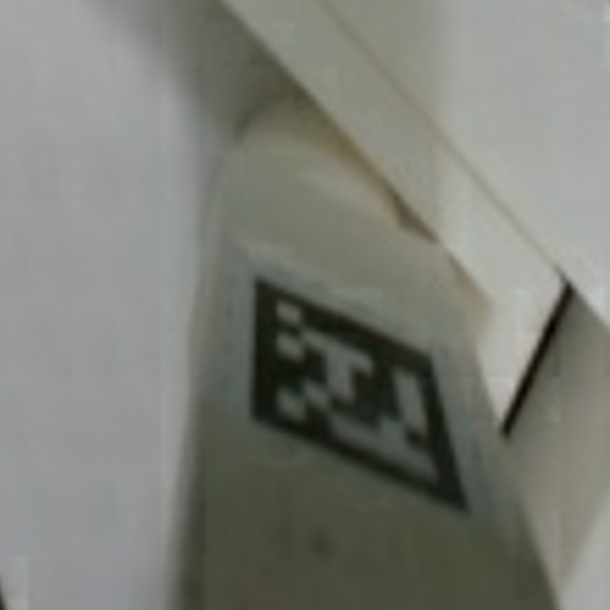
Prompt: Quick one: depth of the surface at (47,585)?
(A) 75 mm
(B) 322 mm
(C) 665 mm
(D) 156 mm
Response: (D) 156 mm

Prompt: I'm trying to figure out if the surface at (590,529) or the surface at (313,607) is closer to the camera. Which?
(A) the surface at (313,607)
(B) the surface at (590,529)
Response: (A) the surface at (313,607)

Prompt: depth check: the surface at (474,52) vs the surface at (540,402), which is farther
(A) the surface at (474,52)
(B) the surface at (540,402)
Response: (B) the surface at (540,402)

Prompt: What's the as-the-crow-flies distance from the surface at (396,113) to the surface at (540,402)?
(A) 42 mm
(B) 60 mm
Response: (A) 42 mm

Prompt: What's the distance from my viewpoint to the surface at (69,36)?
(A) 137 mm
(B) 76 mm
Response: (A) 137 mm

